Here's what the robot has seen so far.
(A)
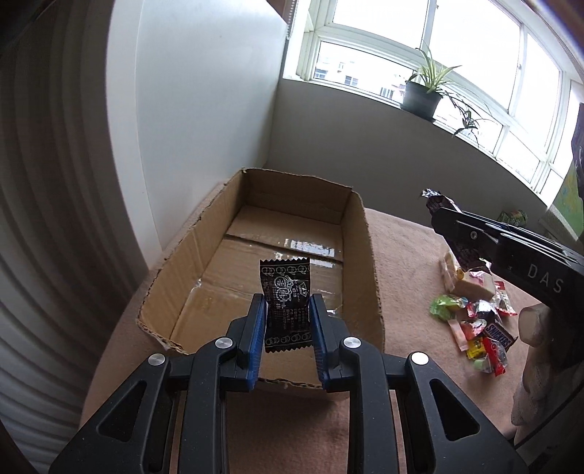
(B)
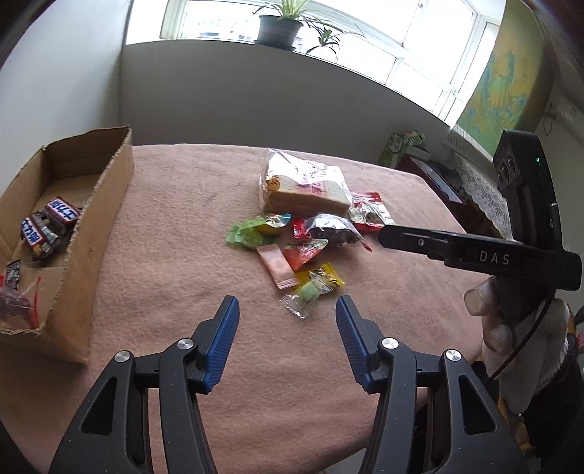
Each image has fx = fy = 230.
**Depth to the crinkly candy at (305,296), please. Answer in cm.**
19.1

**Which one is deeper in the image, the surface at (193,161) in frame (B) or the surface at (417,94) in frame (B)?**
surface at (417,94) in frame (B)

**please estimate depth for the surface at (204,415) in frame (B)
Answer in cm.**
10.8

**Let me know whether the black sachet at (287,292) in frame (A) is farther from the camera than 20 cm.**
No

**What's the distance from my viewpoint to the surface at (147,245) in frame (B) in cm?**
18.2

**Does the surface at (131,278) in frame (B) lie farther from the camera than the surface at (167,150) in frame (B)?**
No

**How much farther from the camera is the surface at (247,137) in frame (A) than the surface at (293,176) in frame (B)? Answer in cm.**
25.1

